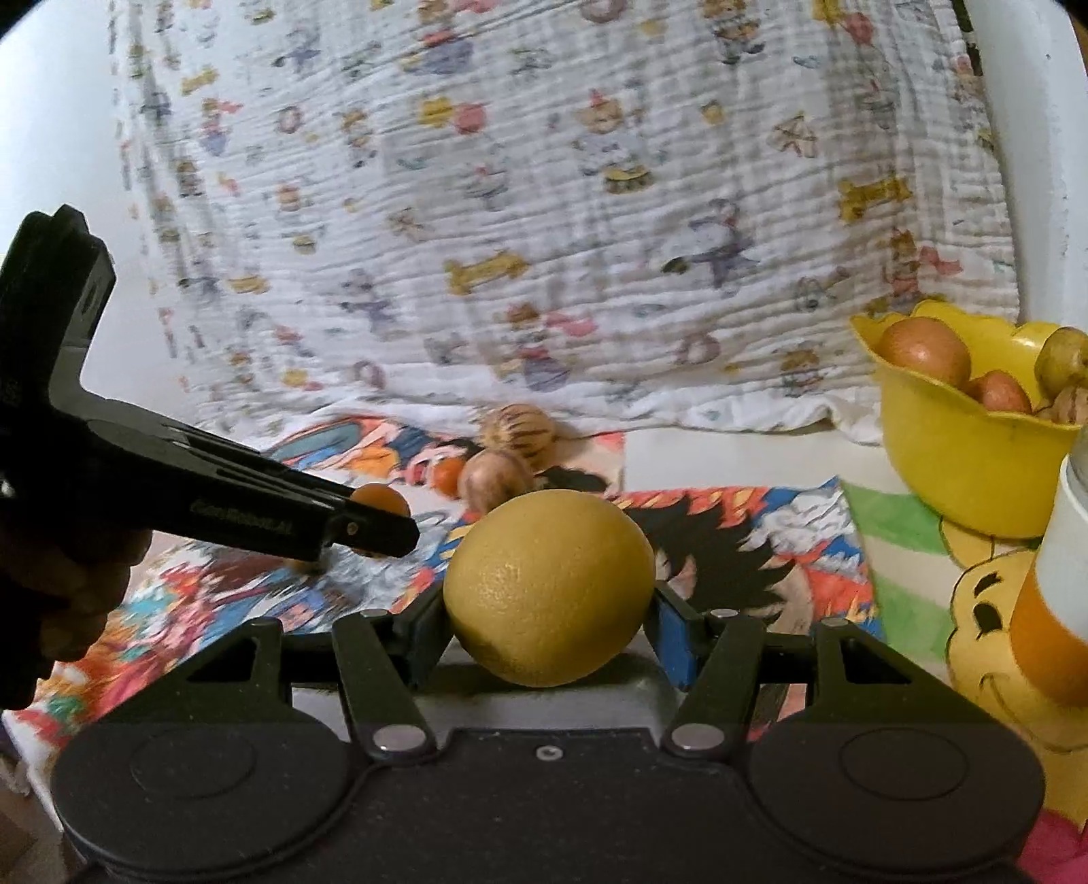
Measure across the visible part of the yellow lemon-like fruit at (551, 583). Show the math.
True size: about 5.3 cm
Opposite edges: (466, 649), (633, 522)
Size in pixels = sqrt((633 - 466)^2 + (649 - 522)^2) = 210 px
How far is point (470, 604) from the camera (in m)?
0.12
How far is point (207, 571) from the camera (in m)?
0.33
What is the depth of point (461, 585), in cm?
12.1
